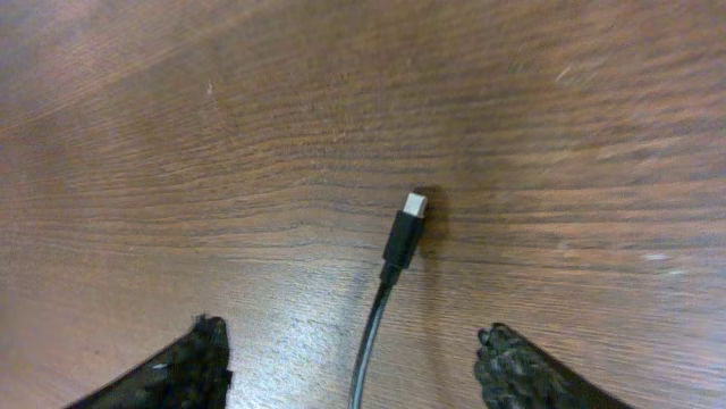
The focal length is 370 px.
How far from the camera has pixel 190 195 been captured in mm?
206

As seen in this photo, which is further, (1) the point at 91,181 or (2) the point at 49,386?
(2) the point at 49,386

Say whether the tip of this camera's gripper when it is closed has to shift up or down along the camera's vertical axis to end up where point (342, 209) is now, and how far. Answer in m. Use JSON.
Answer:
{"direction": "up", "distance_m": 0.032}

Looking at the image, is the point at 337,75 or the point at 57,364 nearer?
the point at 337,75

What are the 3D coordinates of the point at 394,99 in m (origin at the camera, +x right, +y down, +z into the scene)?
(0.012, -0.037, 0.133)

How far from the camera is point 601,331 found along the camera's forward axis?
11.1 cm

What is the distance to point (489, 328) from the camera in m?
0.13

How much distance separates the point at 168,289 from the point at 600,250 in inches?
9.31

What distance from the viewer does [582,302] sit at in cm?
11.2

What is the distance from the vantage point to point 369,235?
0.486 feet

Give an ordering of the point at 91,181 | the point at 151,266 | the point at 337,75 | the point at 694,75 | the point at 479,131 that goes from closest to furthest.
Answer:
1. the point at 694,75
2. the point at 479,131
3. the point at 337,75
4. the point at 151,266
5. the point at 91,181

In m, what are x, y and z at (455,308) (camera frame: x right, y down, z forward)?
(0.035, 0.038, 0.134)

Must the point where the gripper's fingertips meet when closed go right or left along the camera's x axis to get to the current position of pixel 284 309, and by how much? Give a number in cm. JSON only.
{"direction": "left", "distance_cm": 3.7}

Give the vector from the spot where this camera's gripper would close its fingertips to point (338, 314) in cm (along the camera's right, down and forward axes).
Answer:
(-0.9, 1.4, 6.9)

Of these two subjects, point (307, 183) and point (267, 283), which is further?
point (267, 283)

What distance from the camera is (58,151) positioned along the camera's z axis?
11.29 inches

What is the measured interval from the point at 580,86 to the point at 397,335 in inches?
4.28

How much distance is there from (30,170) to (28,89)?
0.243 feet

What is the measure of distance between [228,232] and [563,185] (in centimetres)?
15.6

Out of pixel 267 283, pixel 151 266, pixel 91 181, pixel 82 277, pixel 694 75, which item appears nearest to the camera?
pixel 694 75

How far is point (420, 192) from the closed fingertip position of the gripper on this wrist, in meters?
0.06

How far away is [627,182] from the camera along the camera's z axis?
0.10 meters

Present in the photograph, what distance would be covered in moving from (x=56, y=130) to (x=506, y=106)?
0.33 m

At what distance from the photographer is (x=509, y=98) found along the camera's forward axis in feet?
0.37

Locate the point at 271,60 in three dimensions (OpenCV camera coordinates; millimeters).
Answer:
(-38, -62, 159)

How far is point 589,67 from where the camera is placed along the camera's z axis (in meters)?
0.10
